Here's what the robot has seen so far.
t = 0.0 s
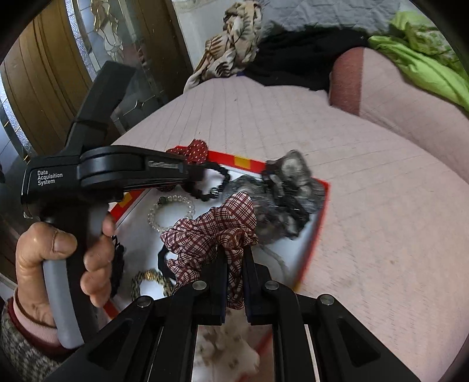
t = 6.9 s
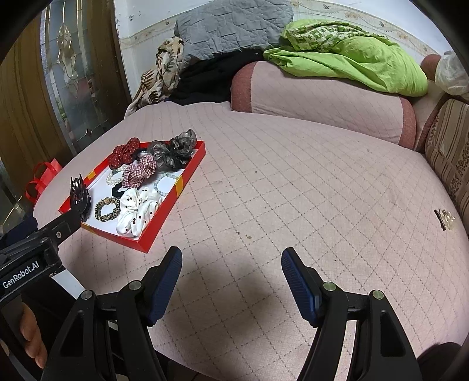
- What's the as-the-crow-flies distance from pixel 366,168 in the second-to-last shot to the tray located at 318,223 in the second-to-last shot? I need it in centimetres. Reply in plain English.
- The estimated distance from the tray located at 318,223 in the second-to-last shot to pixel 366,168 in the second-to-last shot is 16.8 centimeters.
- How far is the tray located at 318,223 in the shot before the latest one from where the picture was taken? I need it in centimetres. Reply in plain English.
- Looking through the camera, the tray located at 318,223 in the shot before the latest one is about 17.7 centimeters away.
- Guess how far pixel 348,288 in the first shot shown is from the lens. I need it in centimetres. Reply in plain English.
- The range from the camera to pixel 348,288 in the first shot shown is 14.6 centimeters.
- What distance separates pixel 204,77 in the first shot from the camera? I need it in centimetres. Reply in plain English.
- Pixel 204,77 in the first shot has a depth from the camera of 64.9 centimeters.
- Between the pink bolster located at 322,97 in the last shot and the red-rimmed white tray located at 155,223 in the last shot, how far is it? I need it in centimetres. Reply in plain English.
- A string stretched from the red-rimmed white tray located at 155,223 in the last shot to the pink bolster located at 322,97 in the last shot would measure 64.9 centimeters.
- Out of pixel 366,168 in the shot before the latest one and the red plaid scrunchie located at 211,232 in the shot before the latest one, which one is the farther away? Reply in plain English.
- Out of pixel 366,168 in the shot before the latest one and the red plaid scrunchie located at 211,232 in the shot before the latest one, the one further from the camera is pixel 366,168 in the shot before the latest one.
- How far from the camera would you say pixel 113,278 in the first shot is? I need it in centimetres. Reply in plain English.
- Looking through the camera, pixel 113,278 in the first shot is about 16.8 centimeters away.
